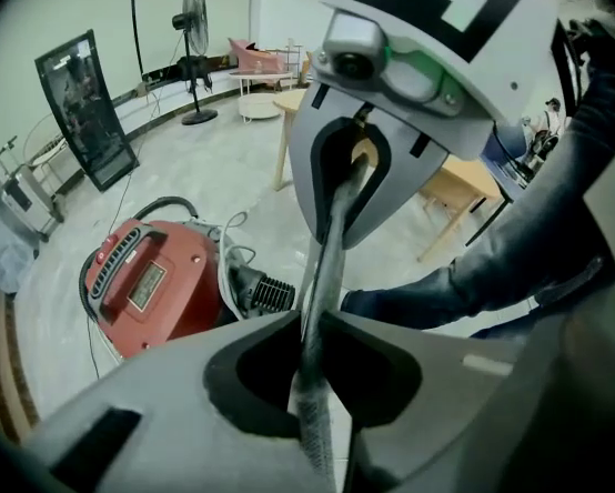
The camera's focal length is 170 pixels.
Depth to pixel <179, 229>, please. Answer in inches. 8.5 in
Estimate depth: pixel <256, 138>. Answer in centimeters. 116.0 cm
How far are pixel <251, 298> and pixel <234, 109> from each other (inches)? 88.2 in
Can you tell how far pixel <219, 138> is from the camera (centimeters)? 112.2 cm
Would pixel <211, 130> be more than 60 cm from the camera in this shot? yep
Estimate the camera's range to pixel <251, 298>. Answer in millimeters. 218 mm
